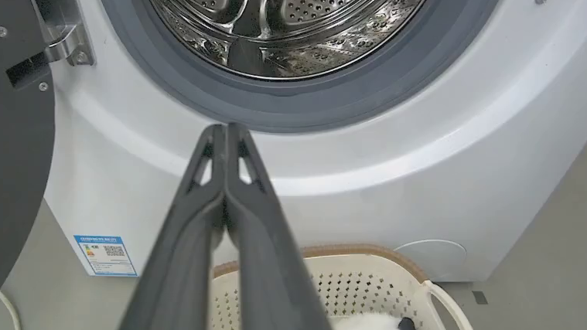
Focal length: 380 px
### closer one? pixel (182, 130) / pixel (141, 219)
Pixel (182, 130), I think.

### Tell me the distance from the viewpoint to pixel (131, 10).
That's 29.8 cm.

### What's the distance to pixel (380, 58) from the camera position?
40.9 cm from the camera.

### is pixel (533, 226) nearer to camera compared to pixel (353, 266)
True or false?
false

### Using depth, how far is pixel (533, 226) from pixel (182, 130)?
Looks like 65.4 cm.

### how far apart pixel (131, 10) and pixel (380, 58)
Estimated: 26.0 cm.

